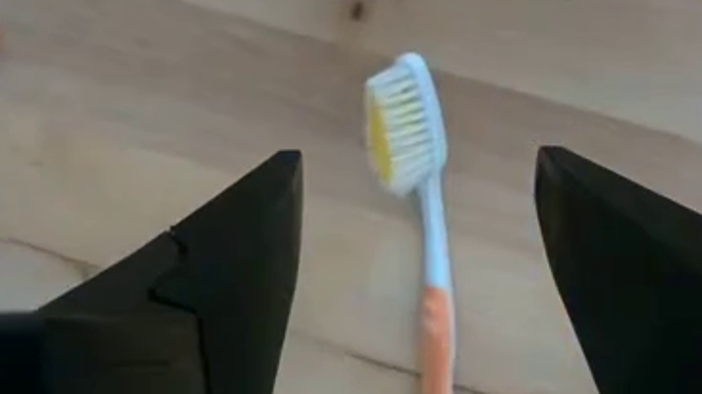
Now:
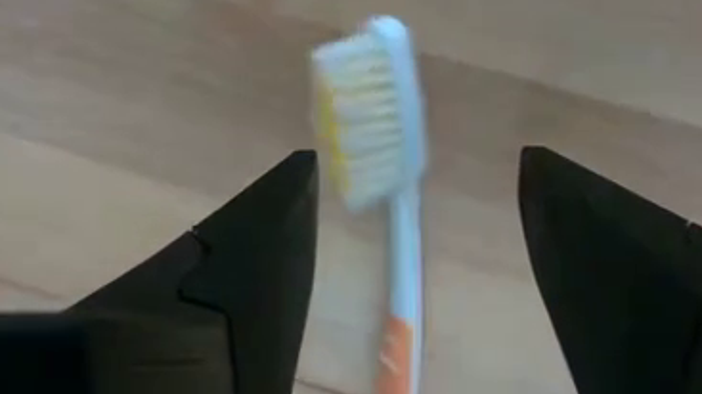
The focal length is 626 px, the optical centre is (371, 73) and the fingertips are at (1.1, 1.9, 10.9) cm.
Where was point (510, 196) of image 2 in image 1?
[524, 185]
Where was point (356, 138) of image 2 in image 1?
[396, 140]
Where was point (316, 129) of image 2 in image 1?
[370, 135]
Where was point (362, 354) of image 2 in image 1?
[408, 328]
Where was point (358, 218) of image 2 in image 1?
[405, 206]
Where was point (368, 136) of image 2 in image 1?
[403, 139]
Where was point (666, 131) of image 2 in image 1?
[637, 132]
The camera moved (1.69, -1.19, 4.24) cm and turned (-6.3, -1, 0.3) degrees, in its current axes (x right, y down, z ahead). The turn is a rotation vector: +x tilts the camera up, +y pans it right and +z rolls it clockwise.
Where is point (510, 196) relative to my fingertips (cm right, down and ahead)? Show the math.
In image 1: (524, 185)
Lens distortion: small
Corrected for the turn = (524, 185) rotated by (6.3, 1, -0.3) degrees = (534, 115)
Parallax in y = 115 - 196 = -81 px
Pixels from centre = 115 - 73 = 42 px
Depth = (focal length * move down - pixels from centre * move ahead) / parallax = (626 * (-1.19) - 42 * 4.24) / (-81) = (-744.94 - 178.08) / (-81) = -923.02 / (-81) = 11.4 cm
Right of the camera = (x - centre x) * depth / focal length = (510 - 371) * 11.4 / 626 = 2.5 cm
Down from the camera = (y - centre y) * depth / focal length = (196 - 73) * 11.4 / 626 = 2.2 cm
From the fingertips = (right, down, depth) - fingertips = (2.5, 2.2, 11.4) - (1.1, 1.9, 10.9) = (1.4, 0.3, 0.5) cm
Between the fingers? yes
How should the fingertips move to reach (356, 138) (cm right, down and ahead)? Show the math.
In image 1: (396, 140)
Lens distortion: small
Corrected for the turn = (396, 140) rotated by (6.3, 1, -0.3) degrees = (407, 71)
Parallax in y = 71 - 138 = -67 px
Pixels from centre = 71 - 73 = -2 px
Depth = (focal length * move down - pixels from centre * move ahead) / parallax = (626 * (-1.19) - (-2) * 4.24) / (-67) = (-744.94 - (-8.48)) / (-67) = -736.46 / (-67) = 11.0 cm
Right of the camera = (x - centre x) * depth / focal length = (356 - 371) * 11.0 / 626 = -0.3 cm
Down from the camera = (y - centre y) * depth / focal length = (138 - 73) * 11.0 / 626 = 1.1 cm
From the fingertips = (right, down, depth) - fingertips = (-0.3, 1.1, 11.0) - (1.1, 1.9, 10.9) = (-1.4, -0.8, 0.1) cm
Between the fingers? yes
